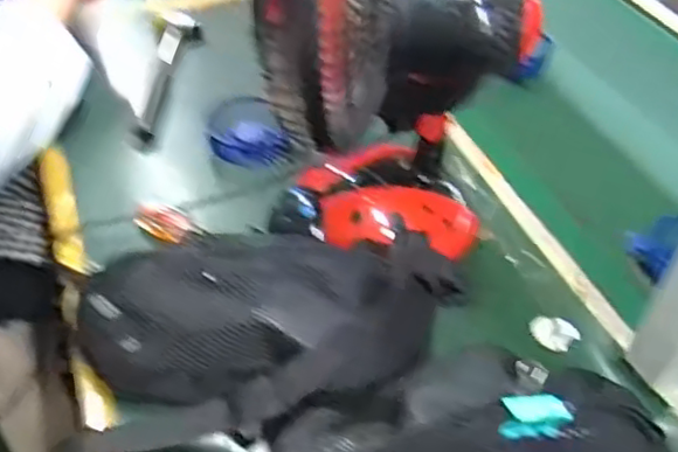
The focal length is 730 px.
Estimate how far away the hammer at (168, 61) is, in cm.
84.4
